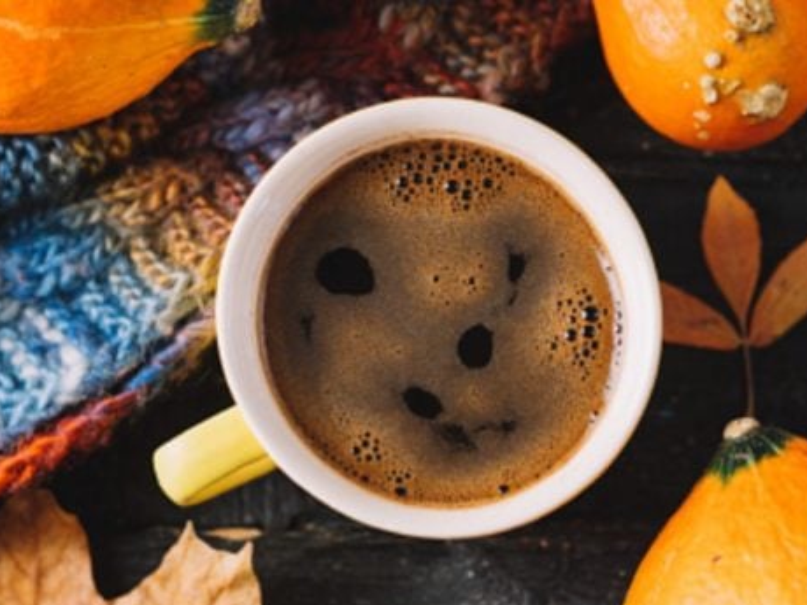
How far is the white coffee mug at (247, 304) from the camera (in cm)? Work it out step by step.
Endpoints: (214, 317), (663, 317)
Real span ≈ 9.4 cm
Span in pixels = 663 - 214 = 449 px
Focal length ≈ 1790 px
Distance = focal length · real span / span in pixels = 1790 · 9.4 / 449 = 37.5 cm
